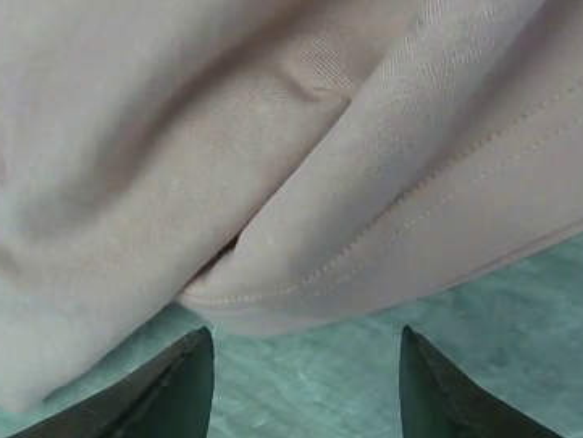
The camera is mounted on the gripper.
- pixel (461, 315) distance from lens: 0.161 m
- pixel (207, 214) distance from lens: 0.161 m
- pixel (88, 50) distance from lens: 0.170 m
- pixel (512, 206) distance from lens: 0.141 m
